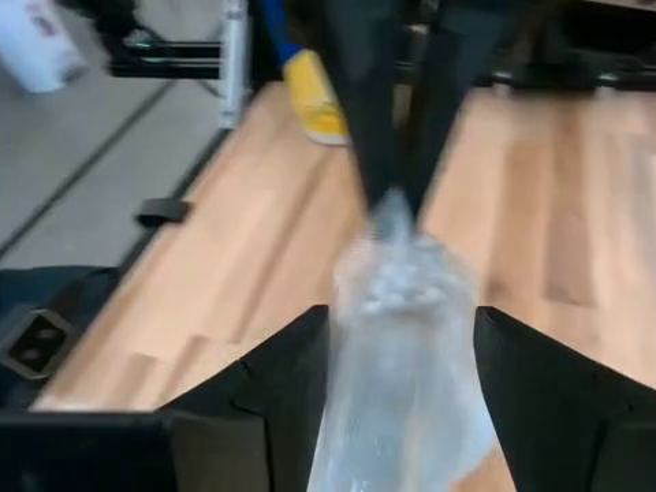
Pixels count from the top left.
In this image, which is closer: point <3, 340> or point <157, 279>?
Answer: point <3, 340>
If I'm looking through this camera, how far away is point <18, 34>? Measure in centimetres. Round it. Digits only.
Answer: 242
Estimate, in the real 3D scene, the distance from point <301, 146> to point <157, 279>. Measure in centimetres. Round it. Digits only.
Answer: 21
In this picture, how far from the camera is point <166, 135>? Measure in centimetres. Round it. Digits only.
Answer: 213
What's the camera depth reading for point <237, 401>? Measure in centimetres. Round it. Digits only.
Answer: 6
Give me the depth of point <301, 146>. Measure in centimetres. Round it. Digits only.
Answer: 50
